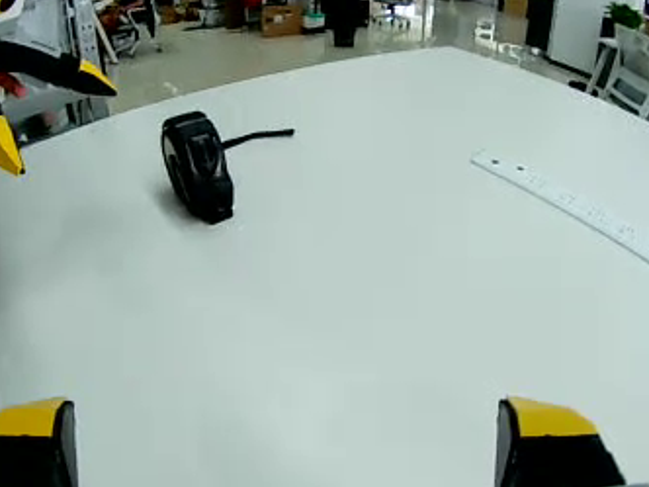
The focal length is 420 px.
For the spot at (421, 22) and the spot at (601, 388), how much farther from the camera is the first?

by 4.434 meters

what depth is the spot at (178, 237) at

Depth: 0.353 meters.

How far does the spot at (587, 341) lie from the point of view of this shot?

Somewhere near 0.268 meters.

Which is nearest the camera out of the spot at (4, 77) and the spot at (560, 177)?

Should be the spot at (4, 77).

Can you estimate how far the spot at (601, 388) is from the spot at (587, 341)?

~0.044 meters

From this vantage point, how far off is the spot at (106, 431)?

I'd estimate 0.205 meters.

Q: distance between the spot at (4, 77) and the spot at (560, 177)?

Close to 0.633 meters.

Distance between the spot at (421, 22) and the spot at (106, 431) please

Best guess: 5.513 meters.

